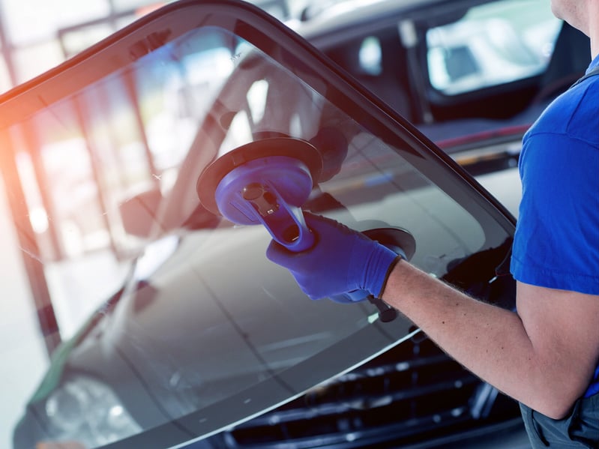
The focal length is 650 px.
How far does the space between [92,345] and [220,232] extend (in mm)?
392

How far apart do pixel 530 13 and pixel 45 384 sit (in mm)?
2541

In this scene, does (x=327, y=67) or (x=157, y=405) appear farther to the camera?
(x=157, y=405)

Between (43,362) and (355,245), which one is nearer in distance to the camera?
(355,245)

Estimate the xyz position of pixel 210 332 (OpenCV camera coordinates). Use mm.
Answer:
(-197, 239, 1431)

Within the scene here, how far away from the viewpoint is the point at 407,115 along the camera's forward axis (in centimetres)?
298

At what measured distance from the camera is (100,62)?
83 centimetres

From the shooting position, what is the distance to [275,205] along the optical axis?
883 mm

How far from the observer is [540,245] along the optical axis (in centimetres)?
85

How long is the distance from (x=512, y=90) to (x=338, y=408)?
1.85m

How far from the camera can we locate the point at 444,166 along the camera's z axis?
0.97 meters

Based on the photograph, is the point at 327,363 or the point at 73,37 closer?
the point at 327,363

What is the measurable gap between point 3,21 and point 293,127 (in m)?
6.22

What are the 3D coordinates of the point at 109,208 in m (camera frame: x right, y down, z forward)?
(-0.36, -0.03, 1.23)

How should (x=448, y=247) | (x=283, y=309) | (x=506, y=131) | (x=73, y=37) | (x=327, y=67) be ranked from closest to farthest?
(x=327, y=67), (x=448, y=247), (x=283, y=309), (x=506, y=131), (x=73, y=37)

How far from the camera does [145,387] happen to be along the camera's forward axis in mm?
1372

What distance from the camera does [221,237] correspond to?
144 cm

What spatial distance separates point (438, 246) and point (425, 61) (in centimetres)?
202

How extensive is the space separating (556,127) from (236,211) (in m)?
0.44

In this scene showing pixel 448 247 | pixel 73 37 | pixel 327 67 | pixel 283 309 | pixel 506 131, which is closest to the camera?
pixel 327 67

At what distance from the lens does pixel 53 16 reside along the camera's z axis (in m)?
5.77

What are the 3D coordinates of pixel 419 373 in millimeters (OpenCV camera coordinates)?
(335, 417, 1807)

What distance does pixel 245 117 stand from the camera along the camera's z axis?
1011 millimetres
